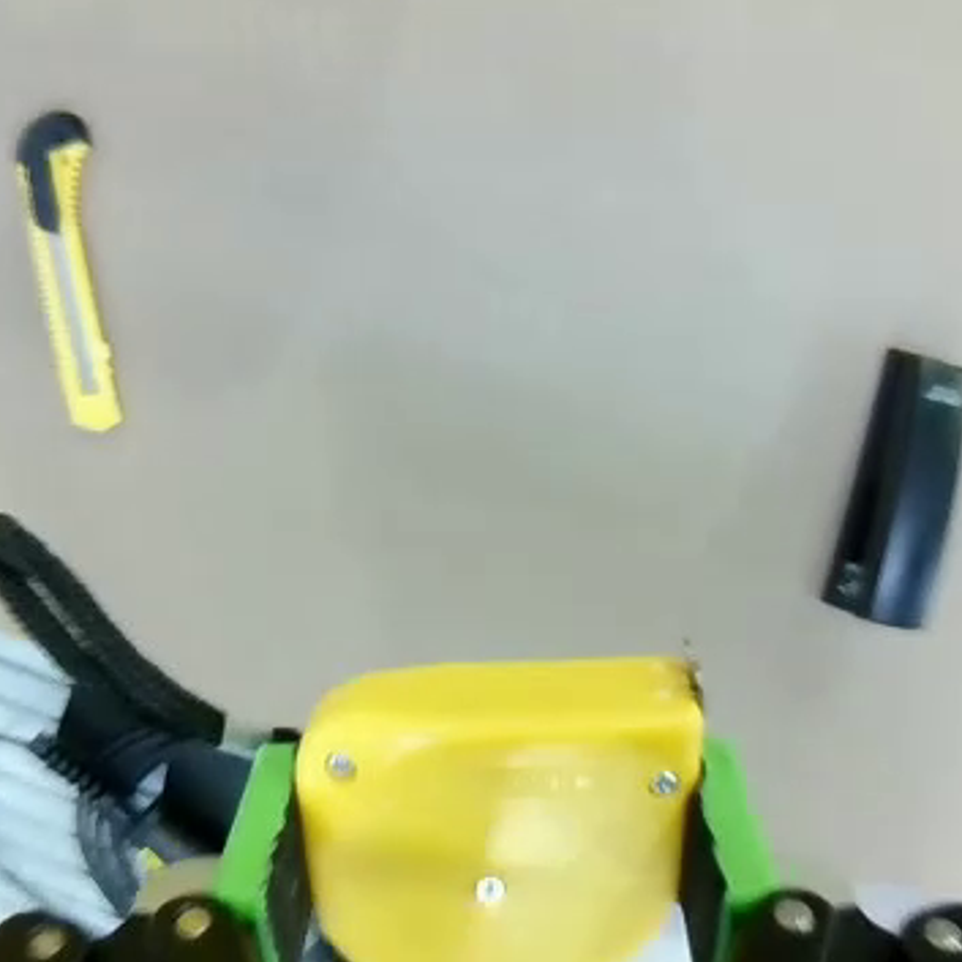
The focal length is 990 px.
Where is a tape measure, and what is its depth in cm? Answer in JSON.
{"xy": [494, 808], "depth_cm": 12.4}
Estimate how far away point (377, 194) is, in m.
0.401
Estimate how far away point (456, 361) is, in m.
0.414
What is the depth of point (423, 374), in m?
0.416
